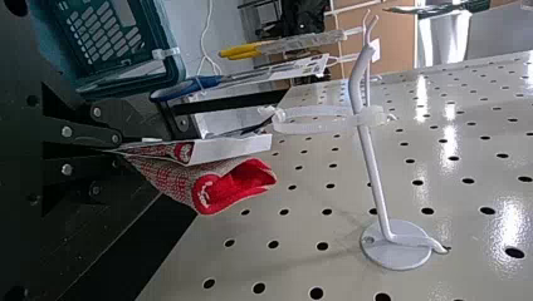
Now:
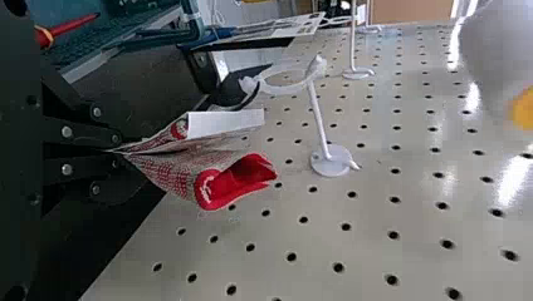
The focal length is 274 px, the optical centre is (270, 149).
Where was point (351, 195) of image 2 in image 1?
out of view
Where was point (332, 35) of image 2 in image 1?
[328, 87]
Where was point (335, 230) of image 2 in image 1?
out of view
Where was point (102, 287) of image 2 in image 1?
out of view
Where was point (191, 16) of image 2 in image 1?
[168, 52]
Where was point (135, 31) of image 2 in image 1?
[98, 83]
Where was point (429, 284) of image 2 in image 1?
out of view
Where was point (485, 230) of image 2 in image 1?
out of view
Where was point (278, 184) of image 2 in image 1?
[315, 291]
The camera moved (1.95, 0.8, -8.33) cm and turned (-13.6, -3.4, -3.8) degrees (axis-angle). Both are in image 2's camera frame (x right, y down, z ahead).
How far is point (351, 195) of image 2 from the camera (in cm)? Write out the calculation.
Same point in image 1: out of view, so can't triangulate
Depth ≈ 20.5 cm
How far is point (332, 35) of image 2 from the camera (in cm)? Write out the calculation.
Same point in image 1: (328, 87)
Lens distortion: small
Without the rotation = (328, 87) rotated by (13.6, 3.4, 3.8) degrees = (358, 17)
Shift in x = 358 - 332 = 26 px
Pixels from centre = 358 - 270 = 88 px
Depth = (focal length × move right - pixels from centre × move ahead) / shift = (274 × 1.95 - 88 × (-8.33)) / 26 = (534.3 - (-733.04)) / 26 = 1267.34 / 26 = 48.7 cm
